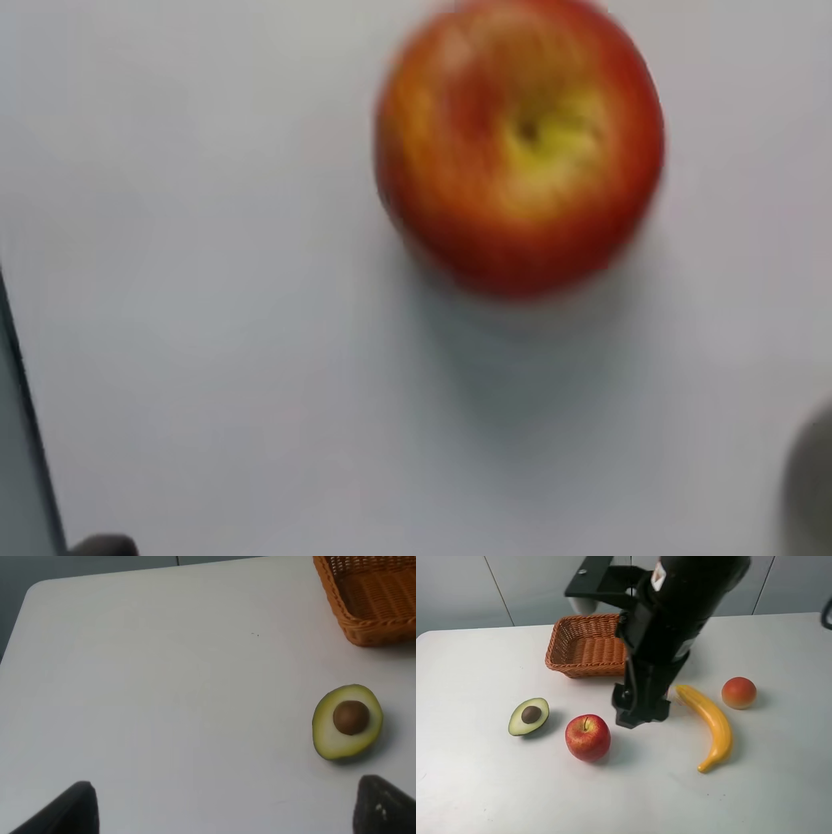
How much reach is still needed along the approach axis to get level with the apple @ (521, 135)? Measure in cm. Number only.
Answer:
14.6
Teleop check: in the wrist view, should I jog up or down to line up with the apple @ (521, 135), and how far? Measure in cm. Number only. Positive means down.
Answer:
-1.6
